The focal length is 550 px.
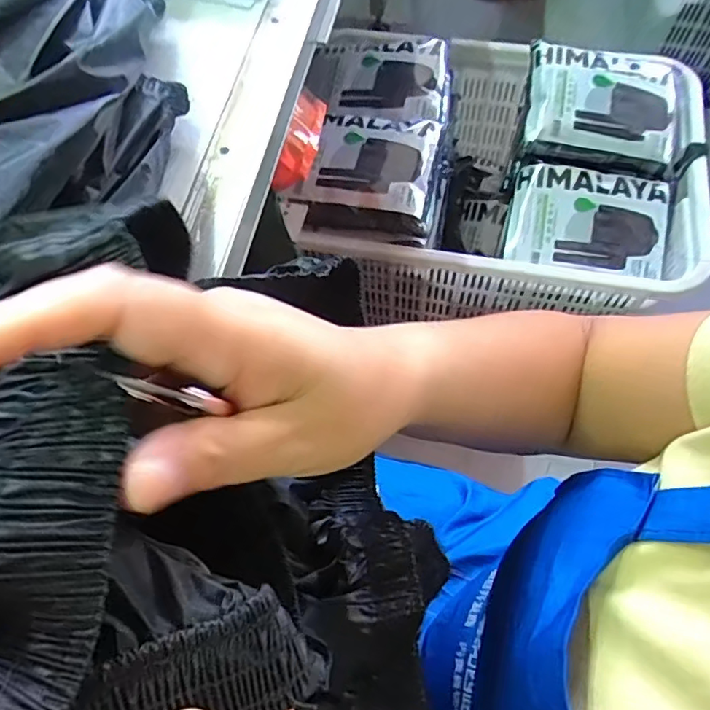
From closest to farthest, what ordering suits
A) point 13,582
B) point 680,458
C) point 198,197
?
point 13,582
point 680,458
point 198,197

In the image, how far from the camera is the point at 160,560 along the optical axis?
0.151 m

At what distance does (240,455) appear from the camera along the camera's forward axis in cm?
15.6

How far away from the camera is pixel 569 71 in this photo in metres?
1.192

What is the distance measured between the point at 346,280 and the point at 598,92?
3.561 feet

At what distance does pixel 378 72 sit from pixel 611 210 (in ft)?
1.874

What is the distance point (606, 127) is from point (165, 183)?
1.015m

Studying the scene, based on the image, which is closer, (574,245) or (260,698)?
(260,698)

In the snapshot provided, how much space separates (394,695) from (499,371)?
16.4cm

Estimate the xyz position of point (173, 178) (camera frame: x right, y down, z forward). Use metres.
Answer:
(-0.155, -0.151, 0.475)

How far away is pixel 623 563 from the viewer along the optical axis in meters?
0.256

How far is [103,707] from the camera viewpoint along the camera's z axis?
0.133 meters

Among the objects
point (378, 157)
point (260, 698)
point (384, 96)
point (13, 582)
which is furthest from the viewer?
point (384, 96)

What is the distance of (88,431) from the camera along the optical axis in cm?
14.2

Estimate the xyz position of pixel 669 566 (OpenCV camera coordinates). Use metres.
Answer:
(0.138, 0.093, 0.243)

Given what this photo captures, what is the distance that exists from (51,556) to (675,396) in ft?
0.956

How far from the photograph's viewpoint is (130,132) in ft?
1.431

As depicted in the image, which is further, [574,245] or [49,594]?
[574,245]

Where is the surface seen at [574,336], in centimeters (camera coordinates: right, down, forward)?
(13.6, -1.1, 34.2)

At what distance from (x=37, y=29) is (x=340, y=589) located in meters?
0.478

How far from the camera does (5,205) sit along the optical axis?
0.931ft

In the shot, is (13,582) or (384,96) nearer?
(13,582)

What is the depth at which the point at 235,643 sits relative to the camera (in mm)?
144
